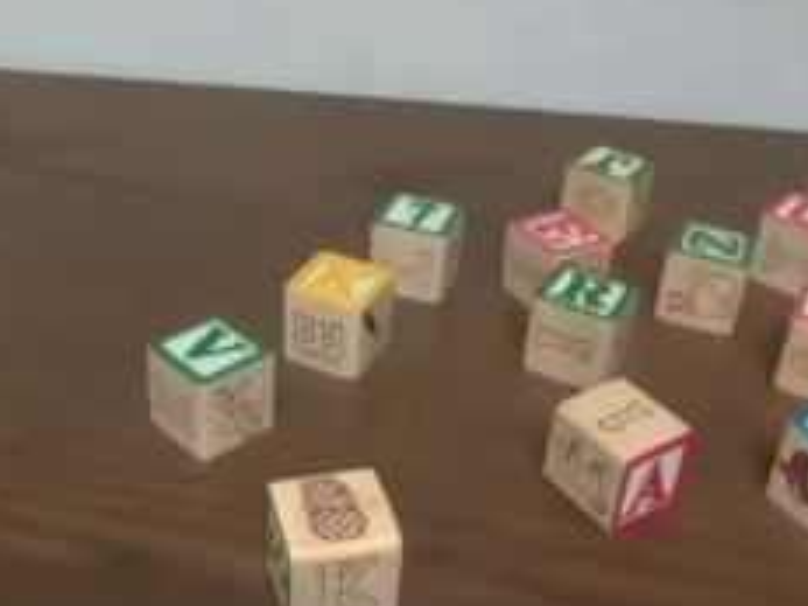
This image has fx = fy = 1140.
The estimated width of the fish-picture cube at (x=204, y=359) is 4 cm.
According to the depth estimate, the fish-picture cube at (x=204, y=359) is 36 cm from the camera.
